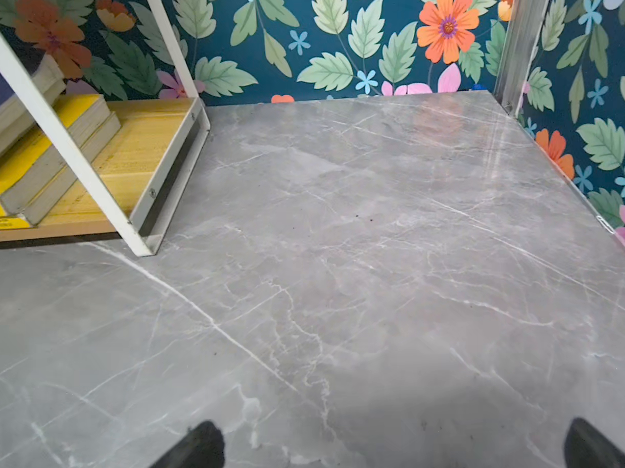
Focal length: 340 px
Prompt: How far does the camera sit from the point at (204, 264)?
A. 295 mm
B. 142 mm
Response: A.

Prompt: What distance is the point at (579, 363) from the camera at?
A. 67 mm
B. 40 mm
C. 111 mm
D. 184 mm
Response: D.

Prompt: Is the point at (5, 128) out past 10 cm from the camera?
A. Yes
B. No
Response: A.

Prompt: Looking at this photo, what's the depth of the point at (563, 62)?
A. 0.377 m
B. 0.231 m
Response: A.

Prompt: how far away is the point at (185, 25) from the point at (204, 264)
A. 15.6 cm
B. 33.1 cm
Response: B.

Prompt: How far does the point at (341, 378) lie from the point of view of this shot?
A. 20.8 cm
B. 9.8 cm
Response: A.

